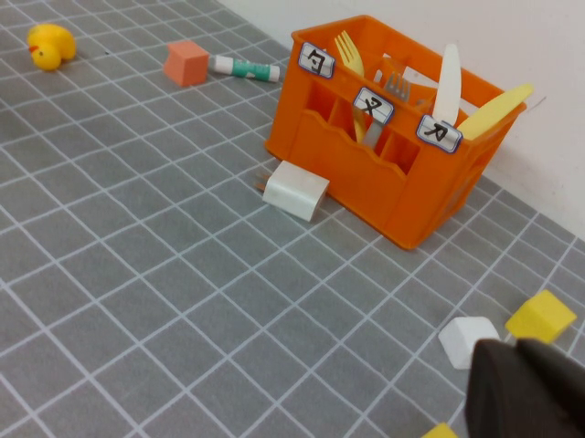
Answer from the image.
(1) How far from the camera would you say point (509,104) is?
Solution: 49.9 cm.
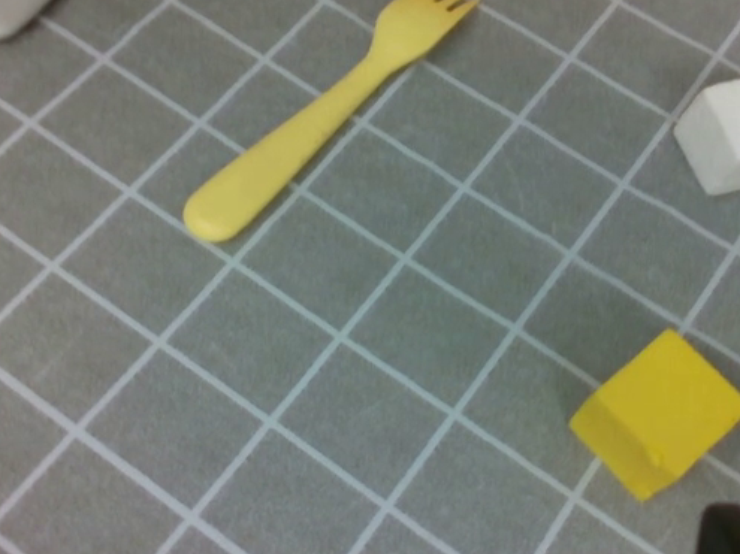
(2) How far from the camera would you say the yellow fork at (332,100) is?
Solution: 38.8 cm.
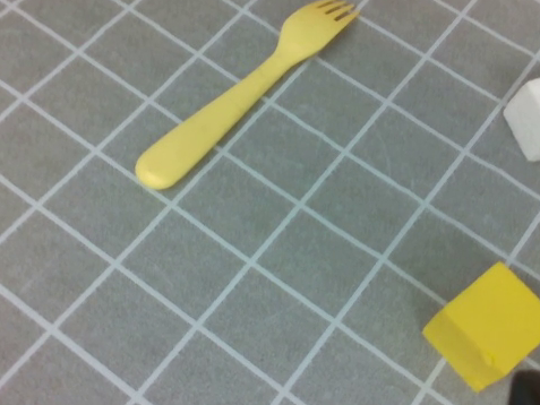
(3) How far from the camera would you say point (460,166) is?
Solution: 38.2 cm.
